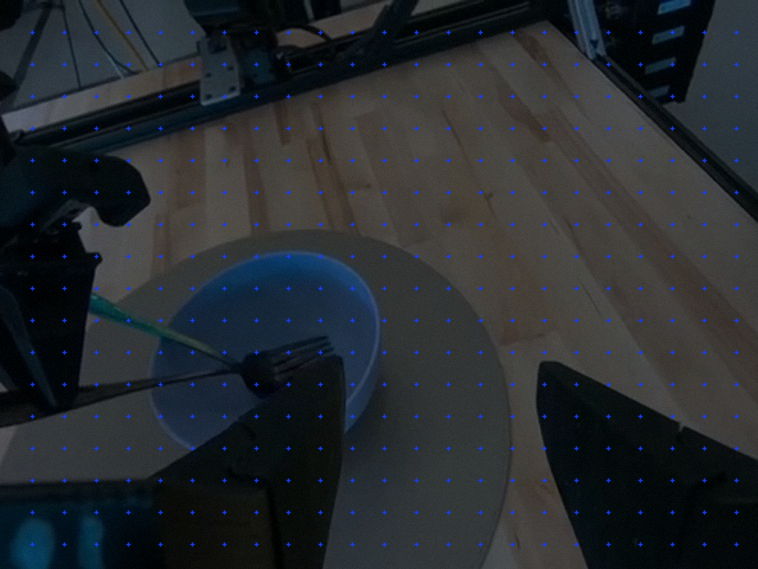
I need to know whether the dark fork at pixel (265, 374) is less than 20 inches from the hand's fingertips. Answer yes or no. Yes
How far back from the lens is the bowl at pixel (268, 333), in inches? 15.2 inches
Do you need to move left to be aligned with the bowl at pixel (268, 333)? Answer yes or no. Yes
